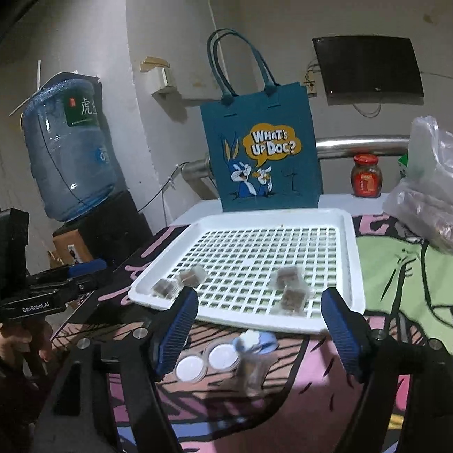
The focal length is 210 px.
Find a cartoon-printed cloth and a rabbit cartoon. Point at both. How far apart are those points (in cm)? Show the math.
Cartoon-printed cloth: pixel (418, 296), depth ≈ 20.0 cm
Rabbit cartoon: pixel (263, 175), depth ≈ 50.9 cm
Gap in the image plane ≈ 28.5 cm
Depth gap = 50.9 − 20.0 = 30.9 cm
Total distance = √(gap in the image plane² + depth gap²) = √(28.5² + 30.9²) = 42.0 cm
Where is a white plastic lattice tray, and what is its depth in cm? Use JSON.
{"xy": [238, 247], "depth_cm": 36.9}
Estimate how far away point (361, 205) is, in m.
0.46
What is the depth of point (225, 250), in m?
0.37
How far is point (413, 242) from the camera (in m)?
0.29
